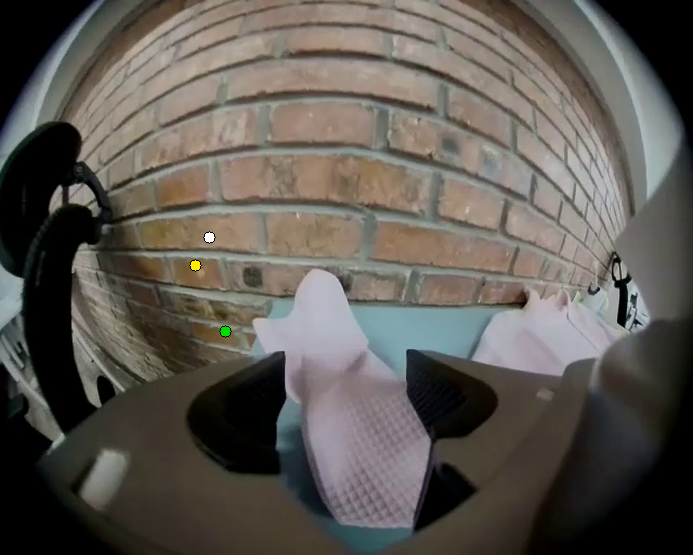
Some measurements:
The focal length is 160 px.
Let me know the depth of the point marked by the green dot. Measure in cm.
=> 22.6 centimeters
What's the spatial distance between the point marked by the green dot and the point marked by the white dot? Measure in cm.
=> 15.5 centimeters
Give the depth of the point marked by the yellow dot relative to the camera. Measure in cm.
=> 17.6 centimeters
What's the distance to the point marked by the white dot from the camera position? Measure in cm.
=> 16.2 centimeters
